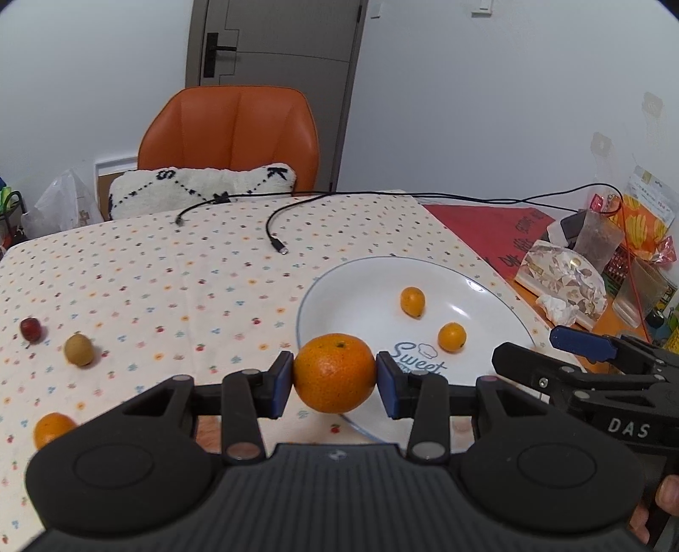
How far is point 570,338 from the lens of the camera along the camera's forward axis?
0.189 meters

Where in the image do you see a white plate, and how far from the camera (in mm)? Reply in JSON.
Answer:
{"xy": [352, 289], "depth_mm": 281}

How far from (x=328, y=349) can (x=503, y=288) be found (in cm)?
30.2

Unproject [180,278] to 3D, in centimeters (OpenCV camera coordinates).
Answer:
(-16.0, -0.6, 29.5)

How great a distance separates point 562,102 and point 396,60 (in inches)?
32.58

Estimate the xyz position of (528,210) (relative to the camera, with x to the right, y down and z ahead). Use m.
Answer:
(0.482, -0.184, 0.677)

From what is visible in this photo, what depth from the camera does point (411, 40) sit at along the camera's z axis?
1014 mm

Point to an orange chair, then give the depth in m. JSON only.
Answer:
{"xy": [231, 123], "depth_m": 0.711}

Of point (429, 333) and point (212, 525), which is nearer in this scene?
point (212, 525)

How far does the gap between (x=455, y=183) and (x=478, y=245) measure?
0.664 m

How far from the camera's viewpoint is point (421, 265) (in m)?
0.309

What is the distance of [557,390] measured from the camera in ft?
0.370

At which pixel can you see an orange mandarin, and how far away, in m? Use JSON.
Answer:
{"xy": [335, 373], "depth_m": 0.137}

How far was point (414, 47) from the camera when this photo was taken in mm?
1014

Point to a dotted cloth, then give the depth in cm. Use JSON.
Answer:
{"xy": [169, 271], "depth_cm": 30.0}

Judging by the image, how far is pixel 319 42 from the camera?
4.145ft

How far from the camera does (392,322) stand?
0.924 feet

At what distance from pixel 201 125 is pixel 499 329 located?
0.790 metres

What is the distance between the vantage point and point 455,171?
3.323ft

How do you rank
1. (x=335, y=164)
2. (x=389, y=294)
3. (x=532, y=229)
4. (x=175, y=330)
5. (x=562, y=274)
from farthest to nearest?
(x=335, y=164)
(x=532, y=229)
(x=562, y=274)
(x=389, y=294)
(x=175, y=330)

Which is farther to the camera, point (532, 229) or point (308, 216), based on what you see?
point (532, 229)
